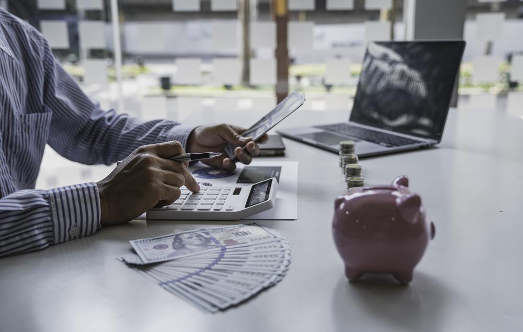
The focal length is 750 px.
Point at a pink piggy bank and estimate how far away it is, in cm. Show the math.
Position in the image: (381, 230)
Edges: (333, 218), (427, 242)
Span in pixels = sqrt((427 - 333)^2 + (242 - 218)^2) = 97 px
Physical span: about 9.3 cm
Distance from the camera = focal length * physical span / span in pixels = 750 * 9.3 / 97 = 71.9 cm
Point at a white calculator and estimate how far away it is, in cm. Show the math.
Position in the image: (220, 203)
Edges: (146, 214), (275, 194)
Span in pixels = sqrt((275 - 146)^2 + (214 - 194)^2) = 131 px
Physical span: about 16.2 cm
Distance from the camera = focal length * physical span / span in pixels = 750 * 16.2 / 131 = 92.7 cm
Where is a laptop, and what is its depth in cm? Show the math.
Position in the image: (395, 100)
Edges: (323, 148), (464, 46)
Span in pixels = sqrt((464 - 323)^2 + (148 - 46)^2) = 174 px
Physical span: about 31.9 cm
Distance from the camera = focal length * physical span / span in pixels = 750 * 31.9 / 174 = 137.5 cm
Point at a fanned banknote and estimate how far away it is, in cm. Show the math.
Position in the image: (214, 264)
Edges: (121, 261), (289, 261)
Span in pixels = 289 - 121 = 168 px
Physical span: about 17.6 cm
Distance from the camera = focal length * physical span / span in pixels = 750 * 17.6 / 168 = 78.6 cm
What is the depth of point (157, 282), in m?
0.755
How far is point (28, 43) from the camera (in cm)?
122.0
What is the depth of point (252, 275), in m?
0.760
